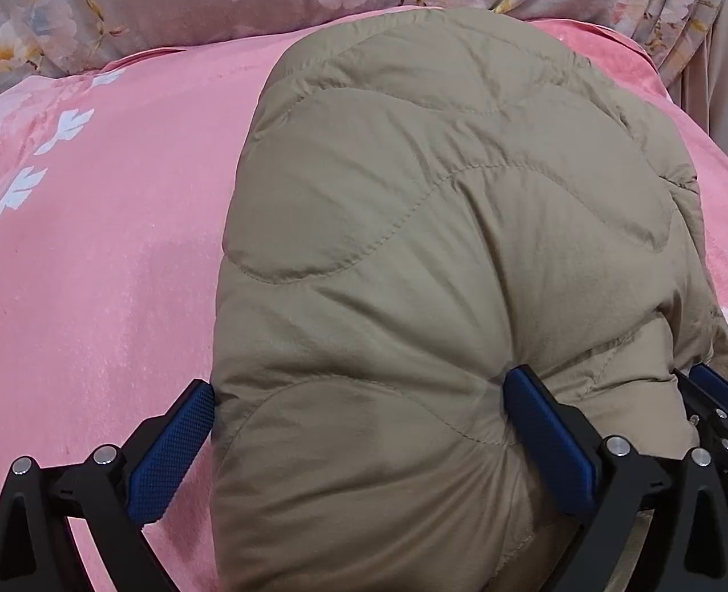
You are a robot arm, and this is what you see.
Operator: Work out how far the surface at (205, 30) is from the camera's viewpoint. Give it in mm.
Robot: 463 mm.
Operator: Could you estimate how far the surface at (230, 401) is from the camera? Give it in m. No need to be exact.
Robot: 0.10 m.
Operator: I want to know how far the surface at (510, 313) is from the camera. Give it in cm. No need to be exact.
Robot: 11 cm.
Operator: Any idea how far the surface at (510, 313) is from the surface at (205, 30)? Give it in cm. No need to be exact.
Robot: 70 cm.
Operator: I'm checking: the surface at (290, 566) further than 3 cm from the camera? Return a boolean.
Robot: True
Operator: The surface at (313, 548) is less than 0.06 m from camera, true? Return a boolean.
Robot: False
